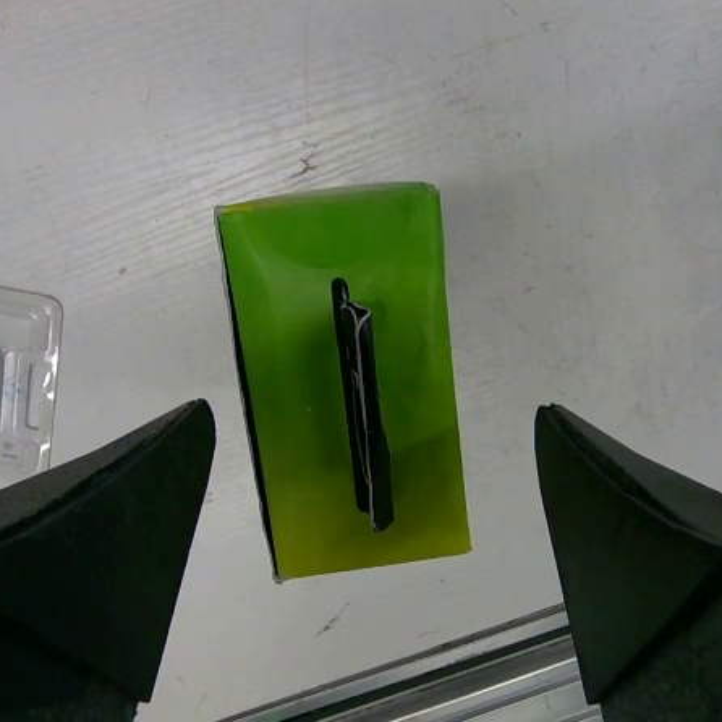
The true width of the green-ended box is 5.2cm.
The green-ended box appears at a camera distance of 14.9cm.
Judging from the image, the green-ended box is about 9.5cm long.
